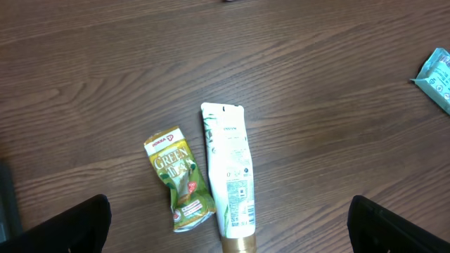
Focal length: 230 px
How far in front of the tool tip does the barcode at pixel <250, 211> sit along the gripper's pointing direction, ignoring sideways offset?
It's 15.5 cm.
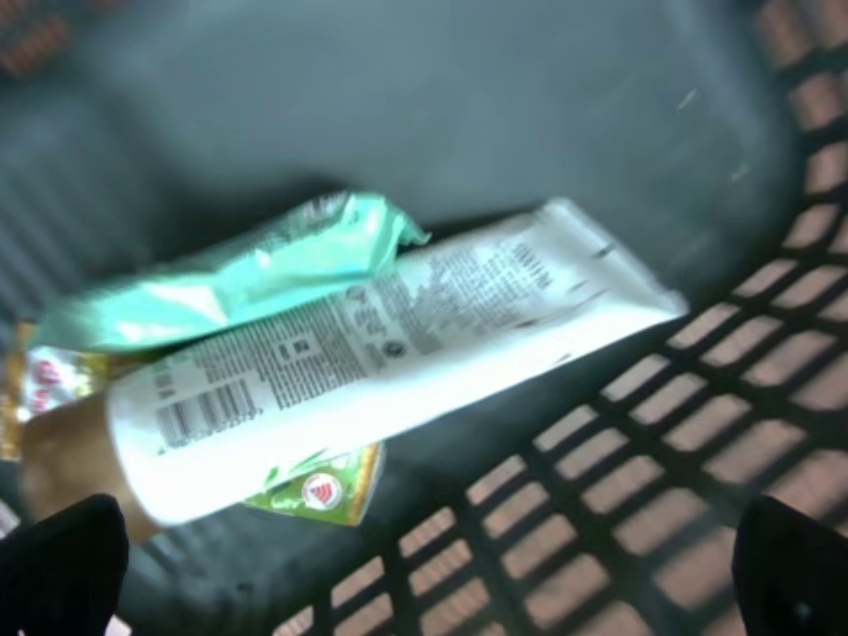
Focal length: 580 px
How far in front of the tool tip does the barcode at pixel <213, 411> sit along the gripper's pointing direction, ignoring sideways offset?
It's 6.8 cm.
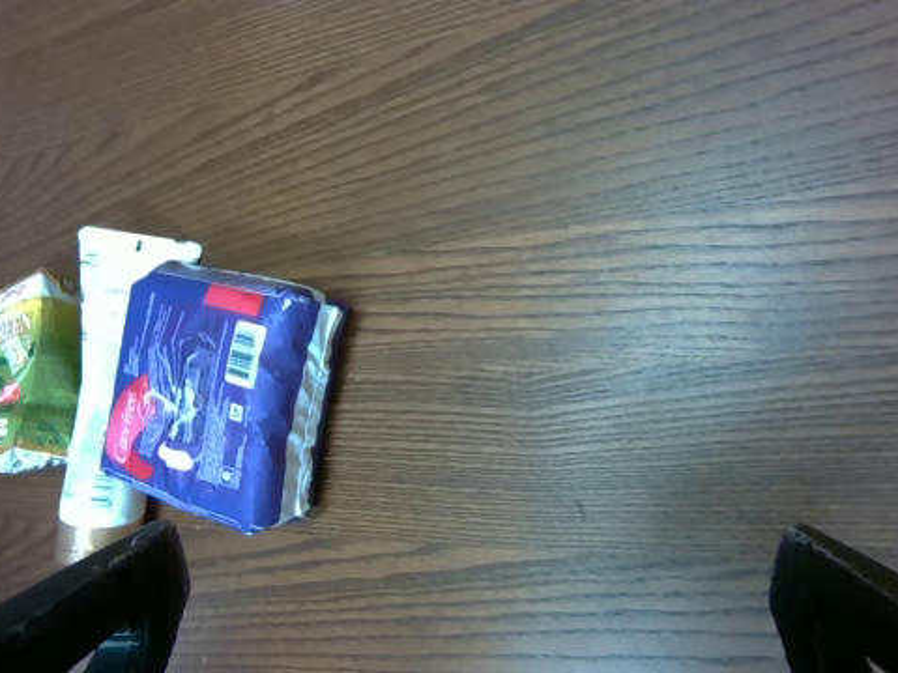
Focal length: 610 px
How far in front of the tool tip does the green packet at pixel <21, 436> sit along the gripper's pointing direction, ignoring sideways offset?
It's 24.5 cm.
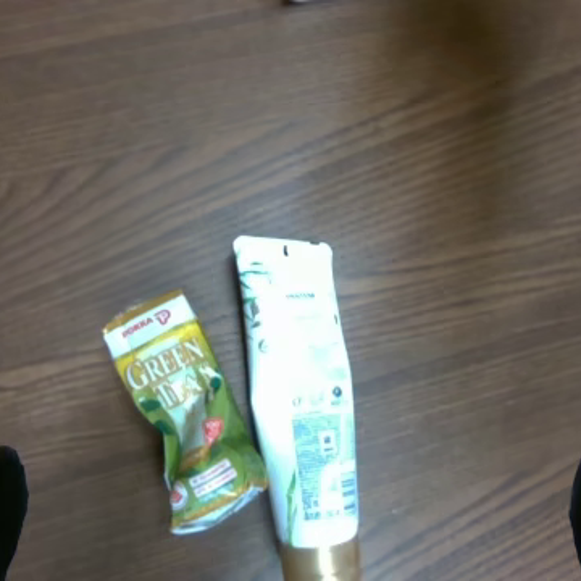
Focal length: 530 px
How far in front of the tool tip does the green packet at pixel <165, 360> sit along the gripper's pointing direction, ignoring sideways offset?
It's 18.1 cm.
